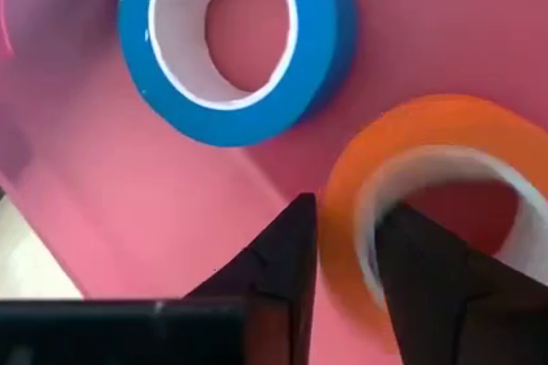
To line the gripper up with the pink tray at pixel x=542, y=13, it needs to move 4.7 cm to the right.
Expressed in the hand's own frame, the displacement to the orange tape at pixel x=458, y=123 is 2.2 cm to the right, 2.8 cm up and 1.5 cm back.
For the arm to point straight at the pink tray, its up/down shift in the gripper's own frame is 4.8 cm up.
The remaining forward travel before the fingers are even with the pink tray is 0.8 cm.
